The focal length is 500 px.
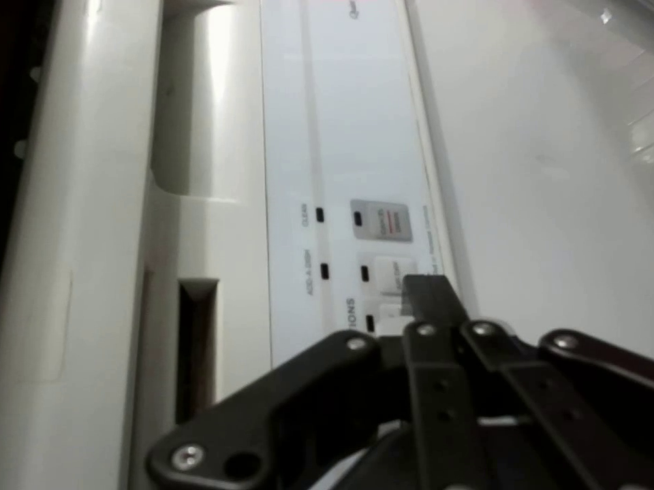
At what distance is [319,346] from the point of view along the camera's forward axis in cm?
12.0

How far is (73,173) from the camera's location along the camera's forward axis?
136 mm

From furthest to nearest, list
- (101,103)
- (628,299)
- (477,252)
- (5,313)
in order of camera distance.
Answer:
(628,299) → (477,252) → (101,103) → (5,313)

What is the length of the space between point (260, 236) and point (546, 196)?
0.177m

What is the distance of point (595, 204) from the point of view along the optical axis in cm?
29.8

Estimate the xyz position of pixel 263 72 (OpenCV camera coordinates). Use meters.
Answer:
(-0.025, -0.069, 0.201)

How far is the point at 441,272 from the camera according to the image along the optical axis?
0.191 metres

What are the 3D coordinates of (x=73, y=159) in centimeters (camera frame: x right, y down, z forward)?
(-6.9, -2.3, 13.8)

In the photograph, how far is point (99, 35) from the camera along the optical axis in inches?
6.15

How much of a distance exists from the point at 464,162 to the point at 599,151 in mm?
145

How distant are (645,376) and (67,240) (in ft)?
0.454

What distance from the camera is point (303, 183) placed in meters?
0.185

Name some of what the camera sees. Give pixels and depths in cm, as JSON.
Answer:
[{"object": "grey button", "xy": [383, 220], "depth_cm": 19.1}, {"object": "white button", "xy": [390, 274], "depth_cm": 18.2}]

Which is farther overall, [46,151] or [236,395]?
[46,151]

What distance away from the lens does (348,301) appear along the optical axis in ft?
0.561

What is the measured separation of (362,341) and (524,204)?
0.568 feet

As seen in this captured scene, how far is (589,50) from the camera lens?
0.393 m

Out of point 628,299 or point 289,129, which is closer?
point 289,129
